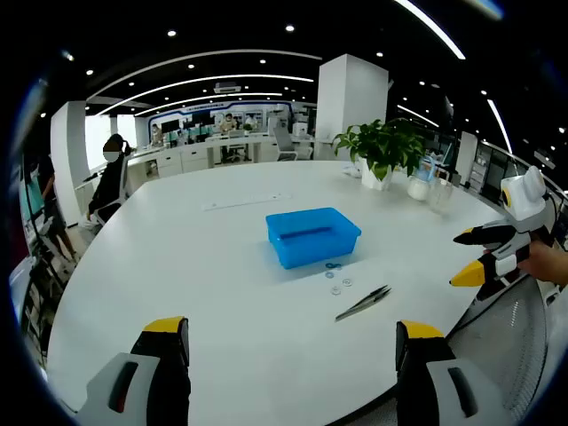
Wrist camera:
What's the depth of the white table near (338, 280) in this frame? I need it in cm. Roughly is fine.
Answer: 32 centimetres
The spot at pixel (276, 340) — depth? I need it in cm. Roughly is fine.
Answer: 22 centimetres
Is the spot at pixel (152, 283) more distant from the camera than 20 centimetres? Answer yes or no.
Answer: yes
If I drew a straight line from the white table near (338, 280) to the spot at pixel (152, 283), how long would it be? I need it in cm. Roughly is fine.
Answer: 35 centimetres
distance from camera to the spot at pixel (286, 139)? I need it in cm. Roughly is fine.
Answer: 245 centimetres
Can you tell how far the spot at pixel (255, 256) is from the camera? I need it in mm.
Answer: 366 millimetres
